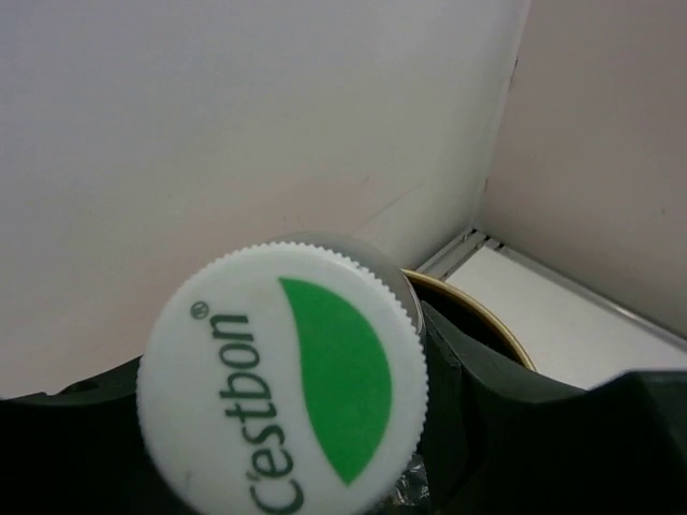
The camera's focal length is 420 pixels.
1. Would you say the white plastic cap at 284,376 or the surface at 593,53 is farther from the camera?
The surface at 593,53.
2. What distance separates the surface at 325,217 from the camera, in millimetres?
496 mm.
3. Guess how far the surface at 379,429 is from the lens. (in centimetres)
6.5 cm.
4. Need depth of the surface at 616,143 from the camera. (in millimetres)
620 mm.
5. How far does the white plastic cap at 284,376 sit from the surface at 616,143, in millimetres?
716 mm.
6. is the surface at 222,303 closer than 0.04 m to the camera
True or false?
False.
